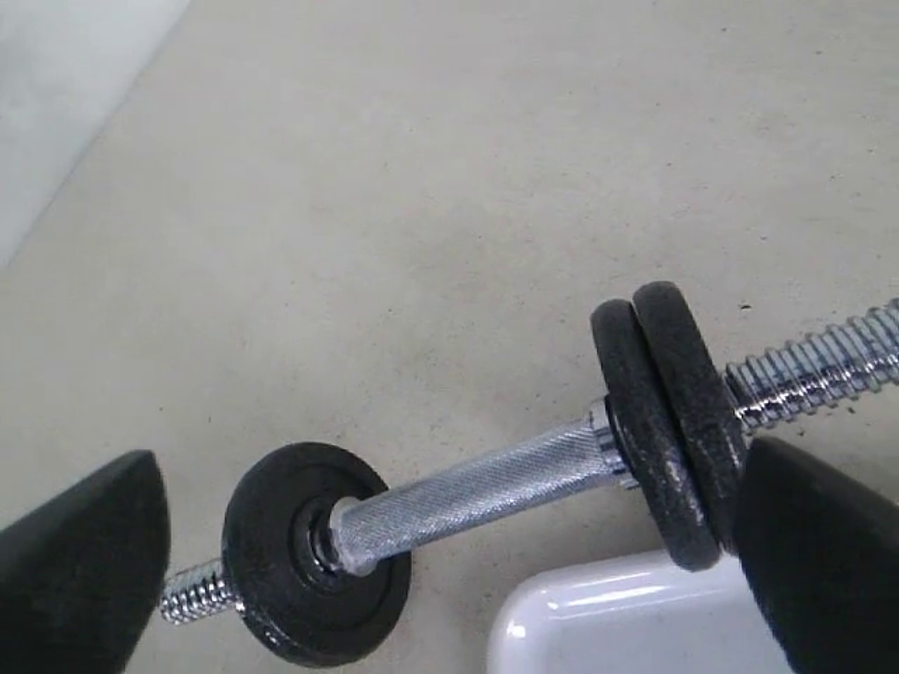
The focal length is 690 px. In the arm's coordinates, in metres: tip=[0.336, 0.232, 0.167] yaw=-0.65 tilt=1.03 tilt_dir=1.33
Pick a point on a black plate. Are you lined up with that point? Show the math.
Black plate: at (696, 409)
Where the gripper would land if it went straight down: (720, 623)
Gap right in the image ≈ 0.032 m (as if seen from straight overhead; perspective puts the point's pixel left of the landing spot)
Gap up in the image ≈ 0.029 m
Image right, in the arm's axes = (cos(yaw), sin(yaw)) = (cos(-0.65), sin(-0.65)) = (0.796, -0.605)
Image up, in the arm's axes = (-sin(yaw), cos(yaw)) = (0.605, 0.796)
Move = gap right × image right + gap up × image up = 0.032 × (0.796, -0.605) + 0.029 × (0.605, 0.796) = (0.043, 0.004) m
New position = tip + move = (0.336, 0.232) + (0.043, 0.004) = (0.379, 0.236) m
Distance to move = √(0.043² + 0.004²) = 0.043 m
Lined up (within 0.02 m)? 0.043 ≥ 0.02, so no
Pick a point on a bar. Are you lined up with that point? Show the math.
Bar: at (467, 492)
Where the gripper would land if it went straight down: (720, 623)
Gap right in the image ≈ -0.043 m
Gap up in the image ≈ 0.027 m
Image right, in the arm's axes = (cos(yaw), sin(yaw)) = (cos(-0.65), sin(-0.65)) = (0.796, -0.605)
Image up, in the arm's axes = (-sin(yaw), cos(yaw)) = (0.605, 0.796)
Move = gap right × image right + gap up × image up = -0.043 × (0.796, -0.605) + 0.027 × (0.605, 0.796) = (-0.018, 0.048) m
New position = tip + move = (0.336, 0.232) + (-0.018, 0.048) = (0.318, 0.280) m
Distance to move = √((-0.018)² + 0.048²) = 0.051 m
Lined up (within 0.02 m)? 0.051 ≥ 0.02, so no
